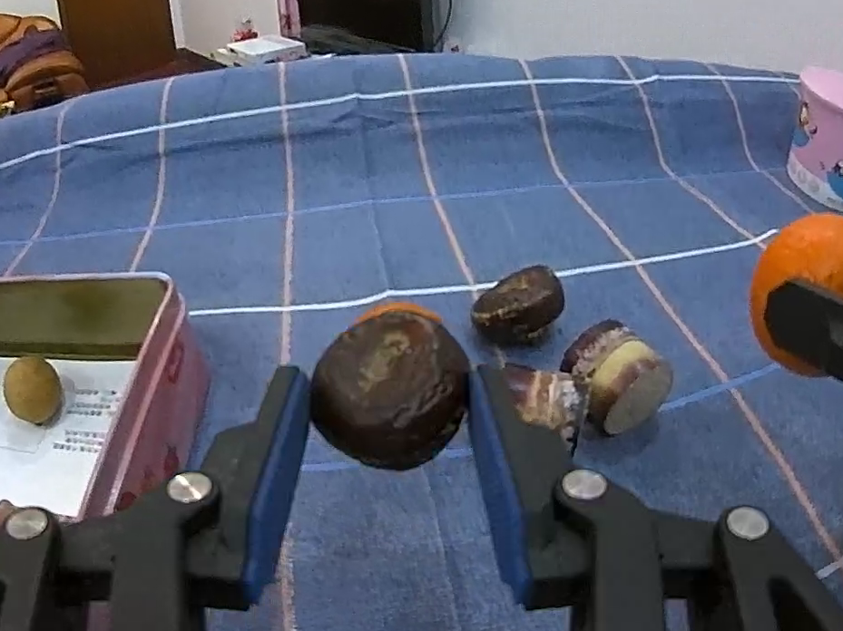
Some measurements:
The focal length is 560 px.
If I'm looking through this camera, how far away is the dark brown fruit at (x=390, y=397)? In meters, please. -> 0.115 m.
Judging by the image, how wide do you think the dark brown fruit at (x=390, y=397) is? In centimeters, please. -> 3.6 cm.
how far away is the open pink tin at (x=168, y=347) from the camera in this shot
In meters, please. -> 0.178 m.
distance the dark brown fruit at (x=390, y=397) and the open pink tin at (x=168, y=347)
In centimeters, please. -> 9.9 cm.
